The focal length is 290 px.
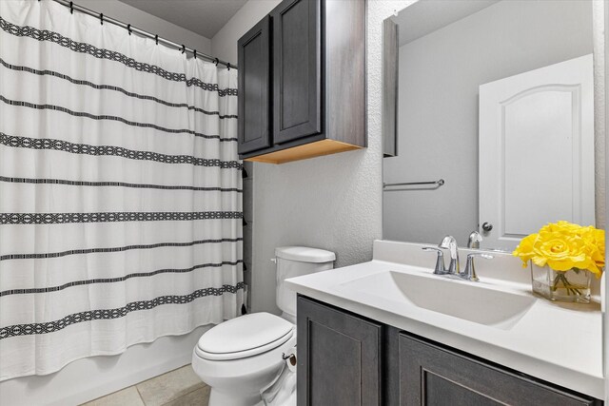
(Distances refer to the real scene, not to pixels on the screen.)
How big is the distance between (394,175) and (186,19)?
2.27 metres

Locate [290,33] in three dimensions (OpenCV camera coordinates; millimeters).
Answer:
(-63, -777, 1321)

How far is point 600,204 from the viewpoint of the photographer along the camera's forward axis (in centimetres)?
81

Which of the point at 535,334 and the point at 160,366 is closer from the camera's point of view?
the point at 535,334

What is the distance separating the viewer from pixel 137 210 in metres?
1.74

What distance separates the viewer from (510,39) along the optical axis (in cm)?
97

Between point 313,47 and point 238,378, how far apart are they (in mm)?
1414

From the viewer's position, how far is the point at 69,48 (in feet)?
5.00

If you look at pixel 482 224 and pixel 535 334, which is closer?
pixel 535 334

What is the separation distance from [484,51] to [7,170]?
211 cm

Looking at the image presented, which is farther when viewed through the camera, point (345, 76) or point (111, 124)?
point (111, 124)

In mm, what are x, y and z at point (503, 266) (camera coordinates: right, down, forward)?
(651, 208, 940)

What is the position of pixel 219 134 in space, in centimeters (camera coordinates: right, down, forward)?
(-62, -50, 211)

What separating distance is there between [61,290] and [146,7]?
6.92ft

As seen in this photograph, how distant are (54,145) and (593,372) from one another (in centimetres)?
206

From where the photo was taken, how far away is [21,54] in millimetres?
1410

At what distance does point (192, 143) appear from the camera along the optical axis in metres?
1.96

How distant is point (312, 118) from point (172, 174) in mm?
1142

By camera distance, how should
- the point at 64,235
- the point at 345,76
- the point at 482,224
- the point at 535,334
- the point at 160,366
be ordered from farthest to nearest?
the point at 160,366
the point at 64,235
the point at 345,76
the point at 482,224
the point at 535,334

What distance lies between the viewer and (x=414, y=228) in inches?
47.3

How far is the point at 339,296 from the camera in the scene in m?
0.78

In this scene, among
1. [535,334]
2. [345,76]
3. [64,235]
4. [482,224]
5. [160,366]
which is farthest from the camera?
[160,366]

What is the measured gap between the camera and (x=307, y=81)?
1227mm
